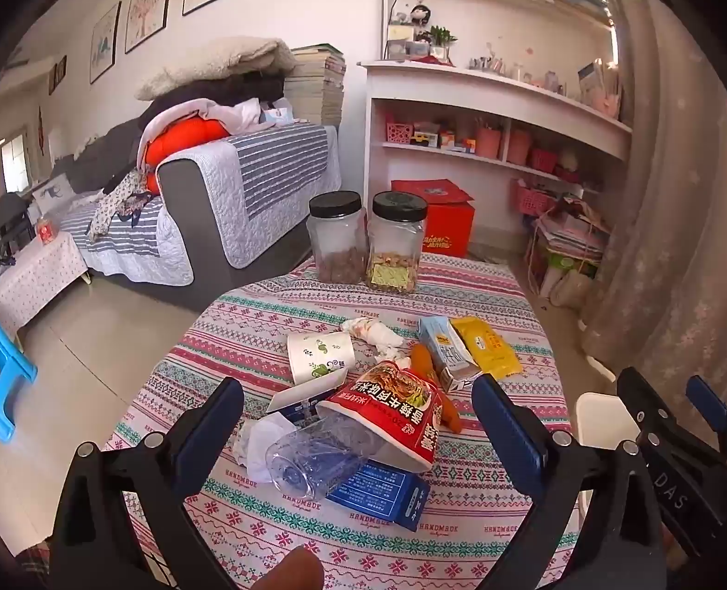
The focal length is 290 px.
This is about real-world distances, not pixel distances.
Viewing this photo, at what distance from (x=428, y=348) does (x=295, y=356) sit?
0.182 m

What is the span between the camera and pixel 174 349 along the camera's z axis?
384mm

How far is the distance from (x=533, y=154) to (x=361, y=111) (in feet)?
2.453

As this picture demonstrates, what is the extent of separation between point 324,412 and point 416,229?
313 millimetres

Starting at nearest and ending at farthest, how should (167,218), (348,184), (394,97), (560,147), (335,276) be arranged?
(335,276) < (167,218) < (394,97) < (560,147) < (348,184)

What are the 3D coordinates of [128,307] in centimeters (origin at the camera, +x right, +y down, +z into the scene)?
(-95.0, 4.6, 85.9)

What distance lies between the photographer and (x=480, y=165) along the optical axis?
3.634 ft

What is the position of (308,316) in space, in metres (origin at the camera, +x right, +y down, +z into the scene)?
(-0.090, 0.035, 0.465)

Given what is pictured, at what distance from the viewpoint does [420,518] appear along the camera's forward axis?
0.219m

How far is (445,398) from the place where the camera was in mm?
320

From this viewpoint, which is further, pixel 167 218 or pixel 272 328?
pixel 167 218

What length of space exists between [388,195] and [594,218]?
0.838 metres

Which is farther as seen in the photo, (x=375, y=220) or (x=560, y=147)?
(x=560, y=147)

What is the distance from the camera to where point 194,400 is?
31.5 cm

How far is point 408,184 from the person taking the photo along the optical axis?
108.1 centimetres

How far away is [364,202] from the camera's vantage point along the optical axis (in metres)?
0.941

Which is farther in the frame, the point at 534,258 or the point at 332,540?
the point at 534,258

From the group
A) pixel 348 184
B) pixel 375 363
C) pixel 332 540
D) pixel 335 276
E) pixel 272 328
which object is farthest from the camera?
pixel 348 184

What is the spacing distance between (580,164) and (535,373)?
0.982 m

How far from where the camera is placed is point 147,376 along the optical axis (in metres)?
0.614

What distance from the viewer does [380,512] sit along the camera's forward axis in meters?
0.197

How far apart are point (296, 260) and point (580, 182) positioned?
46.28 inches

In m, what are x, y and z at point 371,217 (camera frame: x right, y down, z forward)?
(0.013, -0.129, 0.463)
